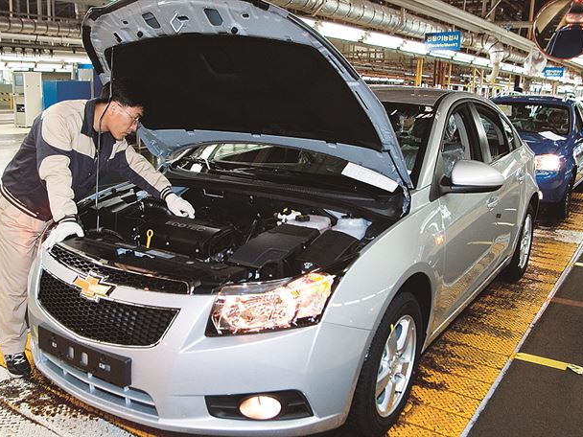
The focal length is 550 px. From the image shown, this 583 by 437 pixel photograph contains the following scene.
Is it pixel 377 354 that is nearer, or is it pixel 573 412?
pixel 377 354

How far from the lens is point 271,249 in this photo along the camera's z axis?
7.52 feet

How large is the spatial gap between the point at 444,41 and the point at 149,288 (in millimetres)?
11377

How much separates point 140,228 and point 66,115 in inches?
25.0

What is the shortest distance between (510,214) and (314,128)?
6.20ft

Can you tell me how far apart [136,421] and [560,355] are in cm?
262

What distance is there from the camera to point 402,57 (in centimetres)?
2770

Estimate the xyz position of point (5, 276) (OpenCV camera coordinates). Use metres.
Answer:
(-1.47, 0.30, 2.85)

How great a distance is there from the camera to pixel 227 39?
7.84ft

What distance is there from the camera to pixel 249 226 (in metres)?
2.89

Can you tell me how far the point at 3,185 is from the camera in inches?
110

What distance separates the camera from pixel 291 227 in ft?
8.46

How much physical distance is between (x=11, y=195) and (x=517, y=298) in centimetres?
362

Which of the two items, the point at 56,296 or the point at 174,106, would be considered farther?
the point at 174,106

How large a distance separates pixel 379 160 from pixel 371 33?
8.26 metres

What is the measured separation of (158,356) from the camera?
1963mm

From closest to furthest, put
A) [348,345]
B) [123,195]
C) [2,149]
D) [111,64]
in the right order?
[348,345], [111,64], [123,195], [2,149]

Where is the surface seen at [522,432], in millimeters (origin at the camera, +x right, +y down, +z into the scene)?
(1080, 1003, 2584)

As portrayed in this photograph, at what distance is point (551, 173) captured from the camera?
6.62 metres

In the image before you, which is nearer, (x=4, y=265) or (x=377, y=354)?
(x=377, y=354)

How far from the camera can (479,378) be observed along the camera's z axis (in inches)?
122

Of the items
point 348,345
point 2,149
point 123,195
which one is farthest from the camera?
point 2,149

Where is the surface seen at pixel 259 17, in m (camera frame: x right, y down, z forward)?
(-0.12, -0.78, 2.14)
